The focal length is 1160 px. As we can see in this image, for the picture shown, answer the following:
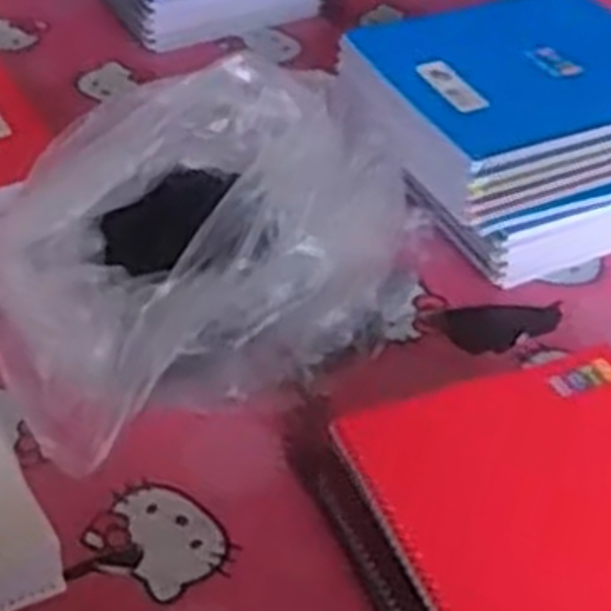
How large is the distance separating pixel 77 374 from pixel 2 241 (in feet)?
0.366

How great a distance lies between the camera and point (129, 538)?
76.3cm

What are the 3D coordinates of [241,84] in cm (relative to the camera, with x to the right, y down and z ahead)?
(-5.0, -17.5, 90.5)

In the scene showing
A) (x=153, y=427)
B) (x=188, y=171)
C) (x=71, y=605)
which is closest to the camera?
(x=71, y=605)

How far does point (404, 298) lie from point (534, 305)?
10.6cm

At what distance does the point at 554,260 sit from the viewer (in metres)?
0.975

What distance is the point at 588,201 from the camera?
37.56 inches

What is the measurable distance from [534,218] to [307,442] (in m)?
0.280

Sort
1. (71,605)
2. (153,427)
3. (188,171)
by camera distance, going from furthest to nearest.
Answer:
(188,171) > (153,427) > (71,605)

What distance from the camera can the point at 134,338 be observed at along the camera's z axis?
2.544 ft

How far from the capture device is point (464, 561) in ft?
2.195

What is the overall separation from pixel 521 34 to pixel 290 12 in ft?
1.026

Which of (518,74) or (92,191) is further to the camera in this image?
(518,74)

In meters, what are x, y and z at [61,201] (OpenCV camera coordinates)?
(-0.172, -0.073, 0.807)

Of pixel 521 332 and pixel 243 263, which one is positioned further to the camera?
pixel 521 332

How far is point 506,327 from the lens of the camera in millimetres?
947

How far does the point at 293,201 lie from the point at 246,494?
8.38 inches

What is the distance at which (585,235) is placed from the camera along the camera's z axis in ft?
3.188

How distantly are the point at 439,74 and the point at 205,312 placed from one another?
0.323m

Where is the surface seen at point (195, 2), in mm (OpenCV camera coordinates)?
(-114, -316, 1181)

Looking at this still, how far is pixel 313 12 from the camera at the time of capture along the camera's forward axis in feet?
4.159

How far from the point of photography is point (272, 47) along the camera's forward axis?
123.0 cm
